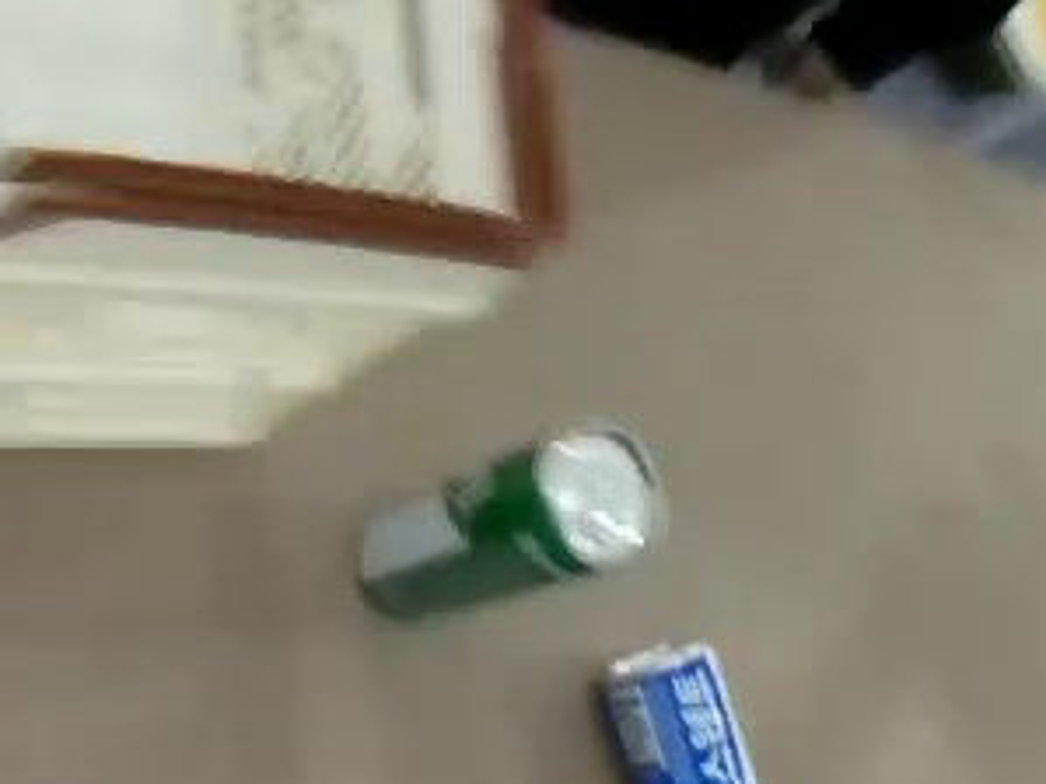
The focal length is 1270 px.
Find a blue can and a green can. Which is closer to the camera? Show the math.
Blue can: pixel (666, 701), depth: about 54.3 cm
Green can: pixel (568, 509), depth: about 41.8 cm
Depths: 41.8 < 54.3
Closer: green can
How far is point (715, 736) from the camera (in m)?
0.55
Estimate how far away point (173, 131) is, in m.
0.49
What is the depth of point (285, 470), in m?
0.51
